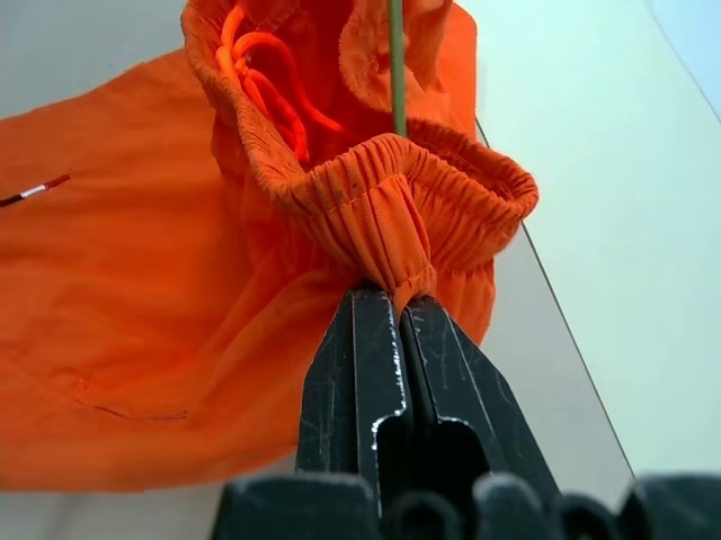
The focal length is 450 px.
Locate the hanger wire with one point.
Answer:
[394, 68]

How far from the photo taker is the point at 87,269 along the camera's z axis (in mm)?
211

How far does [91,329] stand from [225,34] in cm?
14.2

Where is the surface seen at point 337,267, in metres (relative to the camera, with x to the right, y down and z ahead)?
(-0.004, -0.001, 0.101)

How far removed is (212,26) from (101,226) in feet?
0.438

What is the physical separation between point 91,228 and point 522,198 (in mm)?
206

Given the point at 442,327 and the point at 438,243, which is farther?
the point at 438,243

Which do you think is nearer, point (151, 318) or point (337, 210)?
point (337, 210)

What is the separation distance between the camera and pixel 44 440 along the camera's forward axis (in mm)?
179

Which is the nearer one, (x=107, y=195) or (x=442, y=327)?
(x=442, y=327)

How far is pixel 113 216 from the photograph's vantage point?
22.5 cm

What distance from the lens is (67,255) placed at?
8.35 inches

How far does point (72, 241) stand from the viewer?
216 millimetres

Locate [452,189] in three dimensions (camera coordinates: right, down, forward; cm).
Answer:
(2.1, -1.8, 9.7)

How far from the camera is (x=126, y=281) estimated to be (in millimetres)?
210

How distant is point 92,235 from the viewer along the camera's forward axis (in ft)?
0.719

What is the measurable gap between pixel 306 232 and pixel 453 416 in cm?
4.8

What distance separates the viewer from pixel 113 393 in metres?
0.191
